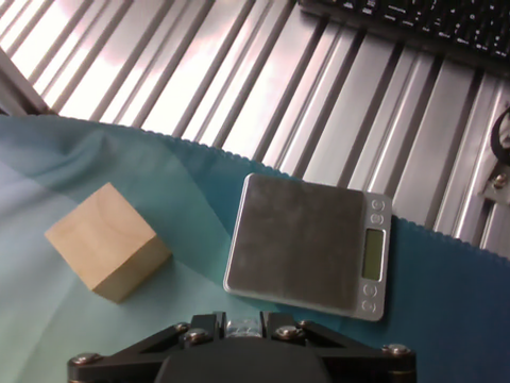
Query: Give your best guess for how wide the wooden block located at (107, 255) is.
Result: The wooden block located at (107, 255): about 5.9 centimetres.
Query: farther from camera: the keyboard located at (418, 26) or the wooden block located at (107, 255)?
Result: My answer is the keyboard.
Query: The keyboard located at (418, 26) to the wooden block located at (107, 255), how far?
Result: Best guess: 34.8 centimetres.
